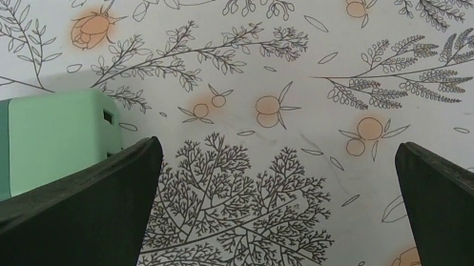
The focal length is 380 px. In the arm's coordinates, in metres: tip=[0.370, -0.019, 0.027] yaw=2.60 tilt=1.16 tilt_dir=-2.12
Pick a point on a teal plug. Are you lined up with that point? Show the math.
Teal plug: pixel (35, 141)
Going straight down, the gripper lands at: (277, 157)
Gap right in the image ≈ -0.089 m
Gap up in the image ≈ 0.001 m
Image right, in the arm's axes = (cos(yaw), sin(yaw)) = (cos(2.60), sin(2.60)) = (-0.857, 0.516)
Image up, in the arm's axes = (-sin(yaw), cos(yaw)) = (-0.516, -0.857)
Move = gap right · image right + gap up · image up = -0.089 · (-0.857, 0.516) + 0.001 · (-0.516, -0.857) = (0.076, -0.047) m
New position = tip + move = (0.370, -0.019) + (0.076, -0.047) = (0.446, -0.066) m
Distance to move = √(0.076² + (-0.047)²) = 0.089 m
Lined up (within 0.02 m)? 0.089 ≥ 0.02, so no
